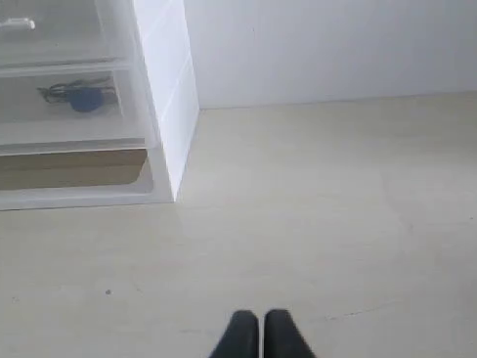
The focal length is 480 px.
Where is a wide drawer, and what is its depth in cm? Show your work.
Position in the image: (86, 108)
Endpoints: (51, 75), (54, 144)
Size in pixels = sqrt((54 - 51)^2 + (144 - 75)^2) = 69 px
Actual size ≈ 6.5 cm
Depth = focal length * actual size / size in pixels = 480 * 6.5 / 69 = 45.2 cm
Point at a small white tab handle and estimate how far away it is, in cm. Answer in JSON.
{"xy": [10, 24], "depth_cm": 37.8}
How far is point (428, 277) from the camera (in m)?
0.37
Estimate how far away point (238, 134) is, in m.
0.61
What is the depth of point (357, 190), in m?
0.48
